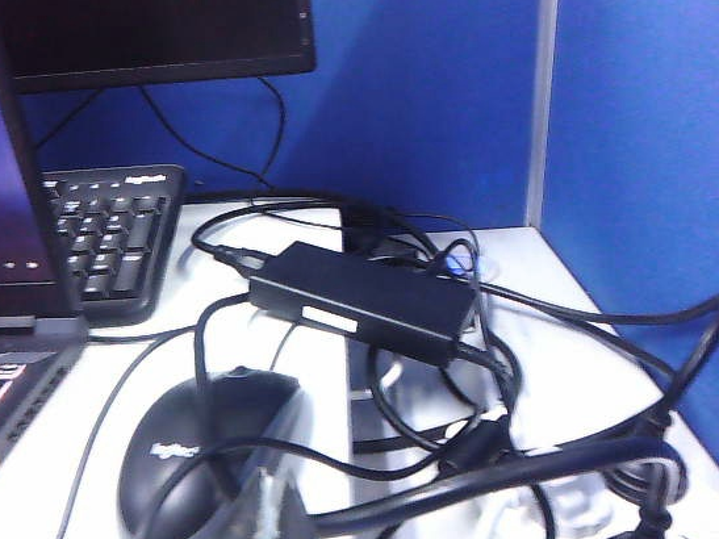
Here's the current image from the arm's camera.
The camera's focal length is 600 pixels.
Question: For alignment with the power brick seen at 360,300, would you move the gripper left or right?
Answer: right

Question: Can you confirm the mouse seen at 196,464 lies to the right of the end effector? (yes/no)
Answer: No.

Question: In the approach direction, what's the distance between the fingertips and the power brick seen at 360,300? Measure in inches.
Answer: 8.6

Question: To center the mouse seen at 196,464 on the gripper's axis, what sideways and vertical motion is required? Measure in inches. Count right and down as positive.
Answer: [-1.5, 3.7]

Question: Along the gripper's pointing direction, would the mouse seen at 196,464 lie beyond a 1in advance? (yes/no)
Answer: Yes.

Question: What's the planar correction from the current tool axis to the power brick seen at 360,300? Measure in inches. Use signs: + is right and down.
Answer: [0.9, 5.1]

